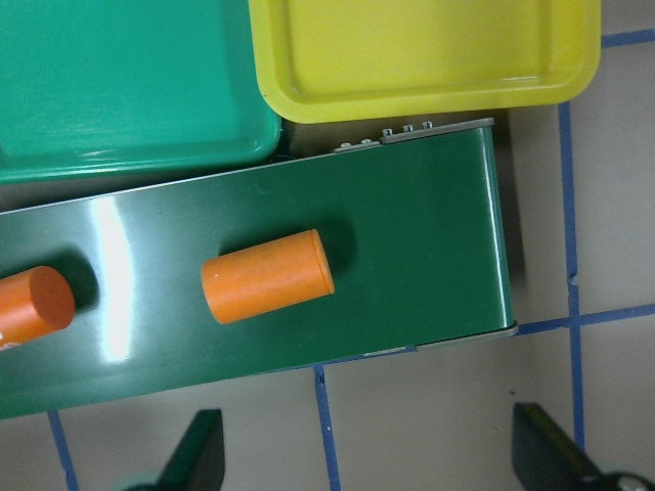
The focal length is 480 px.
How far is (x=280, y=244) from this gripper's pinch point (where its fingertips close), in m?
0.176

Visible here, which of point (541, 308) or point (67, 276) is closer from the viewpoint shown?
point (67, 276)

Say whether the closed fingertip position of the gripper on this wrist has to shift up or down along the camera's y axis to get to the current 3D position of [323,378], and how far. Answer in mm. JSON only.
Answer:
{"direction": "down", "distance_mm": 64}

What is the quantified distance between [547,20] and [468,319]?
248 millimetres

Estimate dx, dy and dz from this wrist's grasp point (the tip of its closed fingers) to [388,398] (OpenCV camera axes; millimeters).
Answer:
(42, 84, 280)

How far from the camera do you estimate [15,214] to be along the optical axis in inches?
13.05

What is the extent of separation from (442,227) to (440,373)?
0.538 feet

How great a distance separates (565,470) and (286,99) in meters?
0.309

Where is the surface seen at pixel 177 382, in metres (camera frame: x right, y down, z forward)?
(-0.113, 0.102, 0.354)

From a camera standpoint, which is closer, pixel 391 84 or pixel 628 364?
pixel 391 84

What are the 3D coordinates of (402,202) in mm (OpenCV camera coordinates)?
(52, -31, 337)

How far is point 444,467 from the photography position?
0.456 metres

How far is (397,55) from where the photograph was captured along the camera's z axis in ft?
1.259

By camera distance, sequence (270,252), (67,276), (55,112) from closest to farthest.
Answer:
1. (270,252)
2. (67,276)
3. (55,112)

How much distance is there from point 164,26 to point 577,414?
501 millimetres

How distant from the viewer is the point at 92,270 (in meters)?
0.340

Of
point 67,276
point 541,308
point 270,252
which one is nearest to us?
point 270,252

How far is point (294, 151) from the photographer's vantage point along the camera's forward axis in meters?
0.396

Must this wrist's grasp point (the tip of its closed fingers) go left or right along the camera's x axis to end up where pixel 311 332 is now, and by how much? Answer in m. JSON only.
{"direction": "left", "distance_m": 0.025}

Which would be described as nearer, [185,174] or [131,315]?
[131,315]

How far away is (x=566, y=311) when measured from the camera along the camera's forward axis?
0.431m

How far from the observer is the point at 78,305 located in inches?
13.53

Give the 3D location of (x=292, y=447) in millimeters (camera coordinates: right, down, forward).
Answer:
(-35, 189, 445)

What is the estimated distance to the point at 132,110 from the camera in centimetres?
38.3

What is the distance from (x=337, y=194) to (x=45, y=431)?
349mm

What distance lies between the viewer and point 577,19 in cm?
36.6

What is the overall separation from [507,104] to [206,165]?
0.238m
